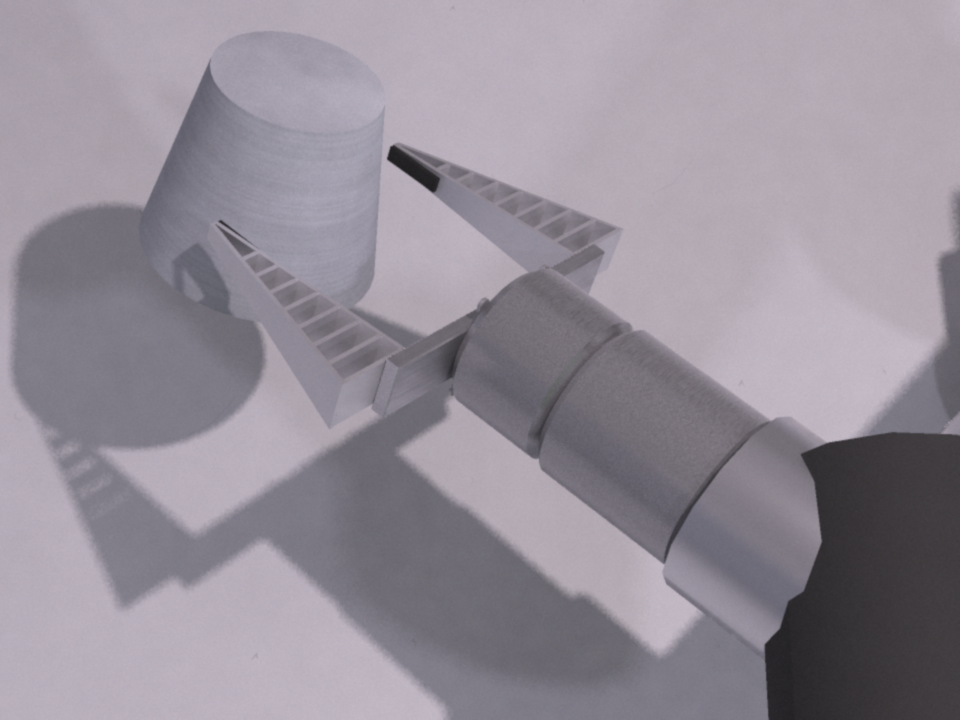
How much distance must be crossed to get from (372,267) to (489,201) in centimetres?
5.2

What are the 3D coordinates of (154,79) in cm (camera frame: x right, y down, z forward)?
(-15.9, -13.7, 92.2)

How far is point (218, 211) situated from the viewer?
66.9cm

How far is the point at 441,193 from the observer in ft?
2.350

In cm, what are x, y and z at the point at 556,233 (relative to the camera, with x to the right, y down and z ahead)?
(2.9, -4.8, 71.2)

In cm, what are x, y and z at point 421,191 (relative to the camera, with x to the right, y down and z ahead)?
(-2.8, -8.0, 89.5)

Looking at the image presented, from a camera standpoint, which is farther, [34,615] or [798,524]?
[34,615]

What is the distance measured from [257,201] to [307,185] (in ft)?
0.061

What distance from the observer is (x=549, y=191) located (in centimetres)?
89.8

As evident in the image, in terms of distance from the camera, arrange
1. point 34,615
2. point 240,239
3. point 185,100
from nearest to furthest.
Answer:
1. point 240,239
2. point 34,615
3. point 185,100

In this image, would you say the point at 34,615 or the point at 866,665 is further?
the point at 34,615

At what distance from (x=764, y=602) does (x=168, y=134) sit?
17.36 inches

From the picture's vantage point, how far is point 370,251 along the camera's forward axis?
70.7cm

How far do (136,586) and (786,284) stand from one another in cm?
32.5

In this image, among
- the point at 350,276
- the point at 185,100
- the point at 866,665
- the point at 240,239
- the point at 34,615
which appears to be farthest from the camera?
the point at 185,100

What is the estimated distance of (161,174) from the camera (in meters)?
0.696

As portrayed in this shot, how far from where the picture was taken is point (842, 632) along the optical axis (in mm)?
557

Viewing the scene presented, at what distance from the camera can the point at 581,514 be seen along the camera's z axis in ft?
2.684

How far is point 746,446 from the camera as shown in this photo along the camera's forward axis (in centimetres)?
59.3

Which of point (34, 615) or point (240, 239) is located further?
point (34, 615)

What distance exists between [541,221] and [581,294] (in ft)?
0.278

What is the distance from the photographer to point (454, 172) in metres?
0.721
